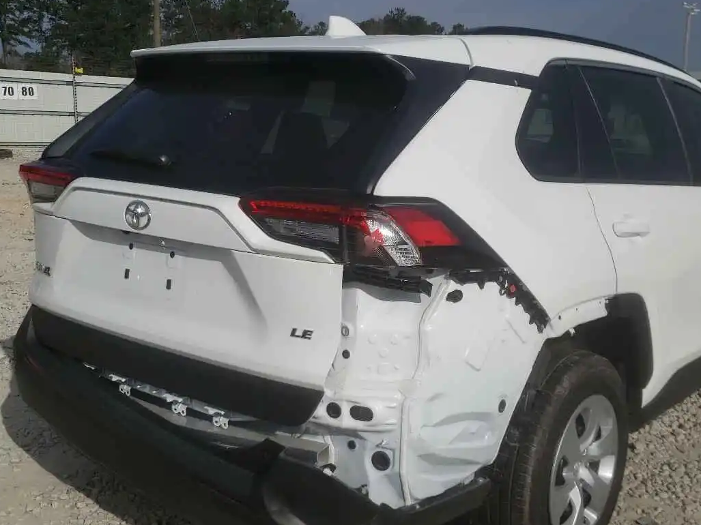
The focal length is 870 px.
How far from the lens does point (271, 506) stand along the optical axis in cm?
228

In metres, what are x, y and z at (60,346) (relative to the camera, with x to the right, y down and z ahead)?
(-0.99, 0.29, 3.05)

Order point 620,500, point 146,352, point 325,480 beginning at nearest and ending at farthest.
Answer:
point 325,480
point 146,352
point 620,500

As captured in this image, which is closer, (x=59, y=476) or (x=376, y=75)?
(x=376, y=75)

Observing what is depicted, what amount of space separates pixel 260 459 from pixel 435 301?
0.65 m

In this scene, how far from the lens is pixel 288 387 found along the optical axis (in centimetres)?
234

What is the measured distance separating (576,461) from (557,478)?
0.14m

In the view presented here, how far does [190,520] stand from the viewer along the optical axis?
102 inches

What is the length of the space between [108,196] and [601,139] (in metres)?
1.71

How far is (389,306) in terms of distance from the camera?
2.29 m

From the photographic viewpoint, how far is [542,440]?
8.58 feet

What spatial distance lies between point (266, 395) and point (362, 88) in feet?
2.98

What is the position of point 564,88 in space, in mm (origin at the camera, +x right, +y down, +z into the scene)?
(754, -611, 3045)

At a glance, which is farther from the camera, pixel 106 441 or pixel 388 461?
pixel 106 441

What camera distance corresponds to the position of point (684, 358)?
3.58 metres

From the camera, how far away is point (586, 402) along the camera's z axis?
2856 millimetres

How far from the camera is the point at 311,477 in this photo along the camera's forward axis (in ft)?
7.51

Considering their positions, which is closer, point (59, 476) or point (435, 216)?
point (435, 216)

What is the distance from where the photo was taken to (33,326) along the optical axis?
322 centimetres

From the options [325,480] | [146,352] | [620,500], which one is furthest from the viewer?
[620,500]

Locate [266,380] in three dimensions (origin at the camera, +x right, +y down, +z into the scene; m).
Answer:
(-0.23, 0.32, 2.39)

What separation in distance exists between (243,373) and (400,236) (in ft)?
1.97

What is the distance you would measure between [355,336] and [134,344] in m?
0.84
